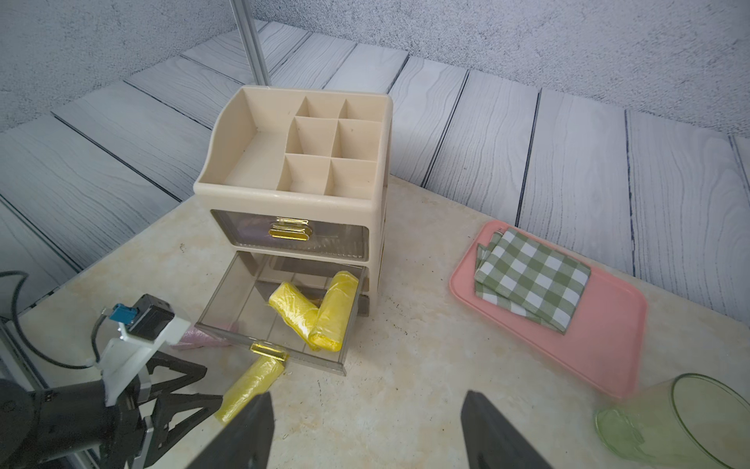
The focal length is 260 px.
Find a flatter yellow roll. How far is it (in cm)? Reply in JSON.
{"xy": [326, 336], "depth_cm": 31.3}
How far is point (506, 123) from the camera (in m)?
0.499
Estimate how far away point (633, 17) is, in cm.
33.7
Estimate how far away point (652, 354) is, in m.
0.412
